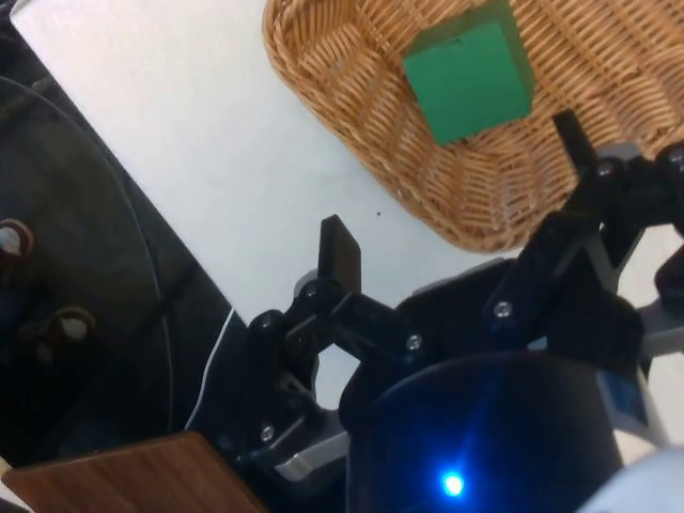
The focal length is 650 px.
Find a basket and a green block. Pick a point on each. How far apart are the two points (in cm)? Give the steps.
Basket: at (606, 58), depth ≈ 34.8 cm
Green block: at (466, 64), depth ≈ 31.5 cm
Gap across the image ≈ 8.2 cm
Depth gap = 34.8 − 31.5 = 3.3 cm
Distance = √(gap across the image² + depth gap²) = √(8.2² + 3.3²) = 8.8 cm
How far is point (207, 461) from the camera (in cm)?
75.8
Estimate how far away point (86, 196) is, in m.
1.580
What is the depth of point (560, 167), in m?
0.364
